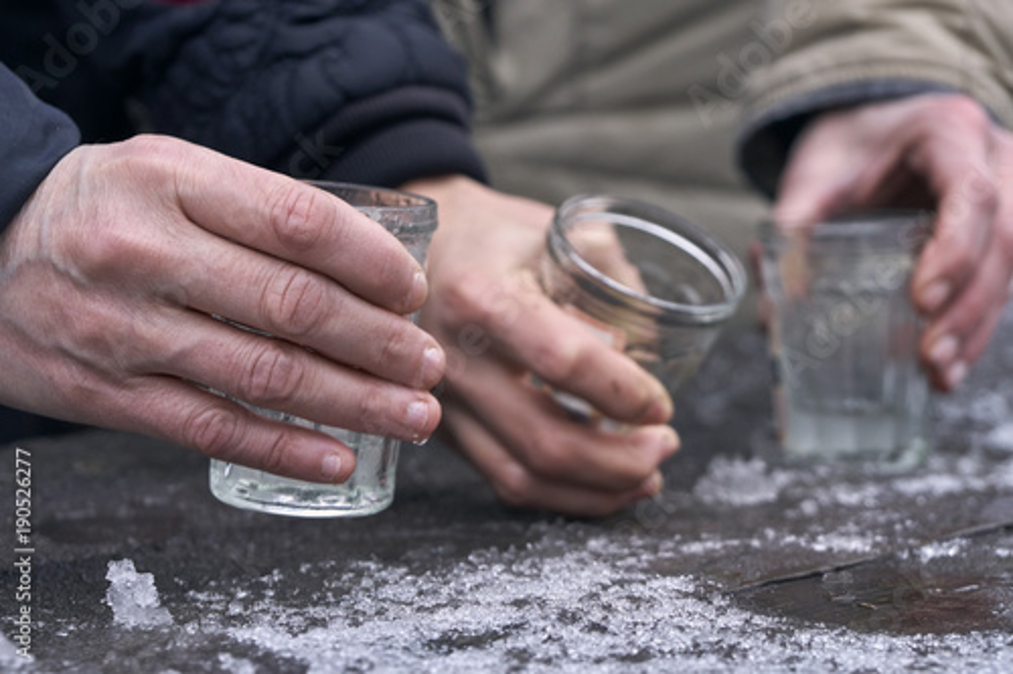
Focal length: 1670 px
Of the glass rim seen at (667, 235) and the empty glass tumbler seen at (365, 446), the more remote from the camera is the glass rim.
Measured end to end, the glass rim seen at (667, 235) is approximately 72 mm.
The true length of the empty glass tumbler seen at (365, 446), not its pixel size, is 99 mm.
